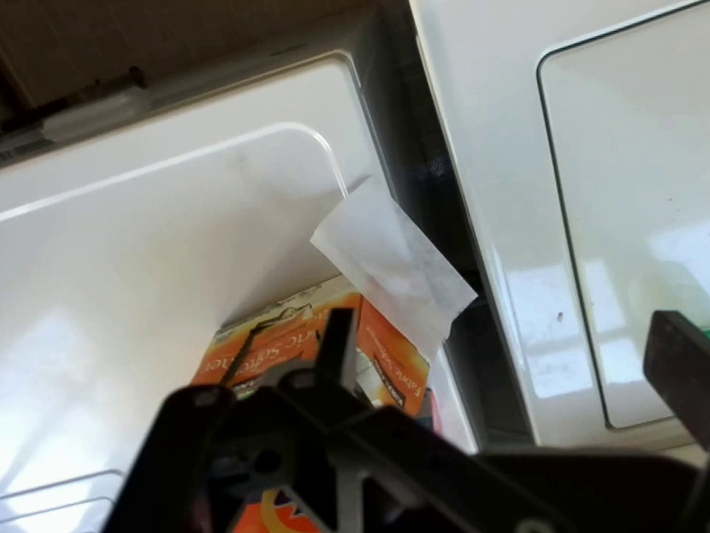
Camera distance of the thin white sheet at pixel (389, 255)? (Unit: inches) 20.1 inches.
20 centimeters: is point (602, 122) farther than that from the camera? Yep.
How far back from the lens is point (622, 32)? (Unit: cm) 41.7 centimeters.
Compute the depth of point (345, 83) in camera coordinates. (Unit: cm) 45.5 centimeters.
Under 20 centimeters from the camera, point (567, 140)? Nope.
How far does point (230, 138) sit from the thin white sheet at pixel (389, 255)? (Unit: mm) 176 millimeters.
